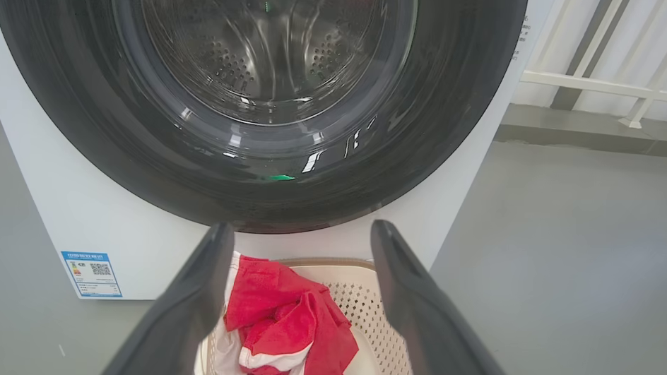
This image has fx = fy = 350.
Q1. Please tell me the depth of point (441, 233) as seen from the camera. Use a full sentence.
A1. The estimated depth of point (441, 233) from the camera is 54.0 cm.

Q2. I need the actual distance from point (651, 6) to point (186, 116), not the on-screen one. Use a full sentence.
A2. The segment joining point (651, 6) and point (186, 116) has a length of 172.8 cm.

Q3. Find the distance between point (321, 235) and the camera. Use a full sentence.
A3. Point (321, 235) has a depth from the camera of 50.7 cm.

Q4. Find the distance between point (473, 102) and the camera. Use a full sentence.
A4. In camera coordinates, point (473, 102) has a depth of 36.8 cm.

Q5. Find the distance between point (186, 116) and the camera. Use a full sentence.
A5. From the viewpoint of this photo, point (186, 116) is 38.4 cm away.

Q6. Who's closer to the camera, point (530, 116) or point (27, 360)? Use a full sentence.
A6. The nearer to the camera, of point (530, 116) and point (27, 360), is point (27, 360).

Q7. Estimate the real-world distance between point (321, 235) and point (441, 233). Use a full sentence.
A7. As the crow flies, point (321, 235) to point (441, 233) is 18.4 cm.

Q8. How far is point (651, 6) from me, looking through this camera? Use a full sentence.
A8. Point (651, 6) lies at roughly 128.9 cm from the camera.

